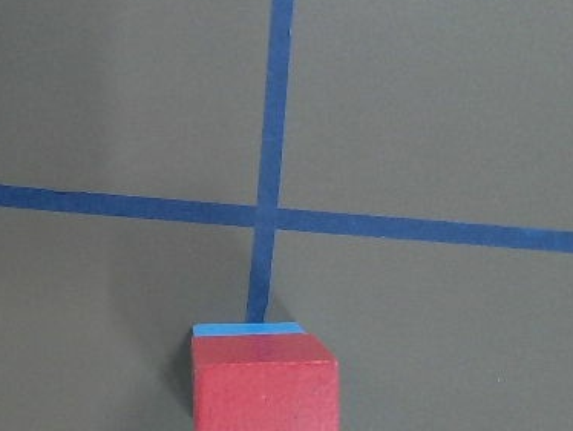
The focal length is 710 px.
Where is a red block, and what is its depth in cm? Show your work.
Location: (265, 387)
Opposite edges: (196, 421), (338, 417)
Apparent size = sqrt((338 - 196)^2 + (421 - 417)^2) = 142 px
Actual size ≈ 5.0 cm
Depth = focal length * actual size / apparent size = 710 * 5.0 / 142 = 25.0 cm
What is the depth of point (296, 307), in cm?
33.8
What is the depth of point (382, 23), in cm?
32.2
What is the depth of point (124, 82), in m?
0.323
